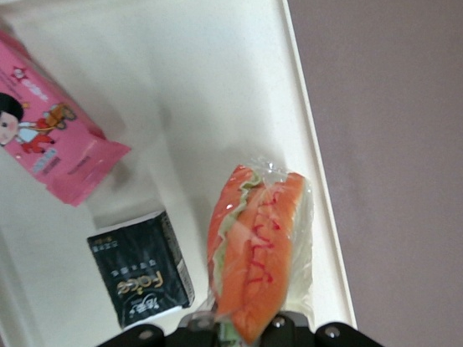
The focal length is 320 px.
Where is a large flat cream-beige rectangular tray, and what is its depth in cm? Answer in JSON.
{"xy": [310, 150], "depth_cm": 24.5}
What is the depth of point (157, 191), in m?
0.244
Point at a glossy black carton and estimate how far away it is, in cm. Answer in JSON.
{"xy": [141, 270], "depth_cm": 22.2}
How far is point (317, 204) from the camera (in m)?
0.251
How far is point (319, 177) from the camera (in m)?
0.248
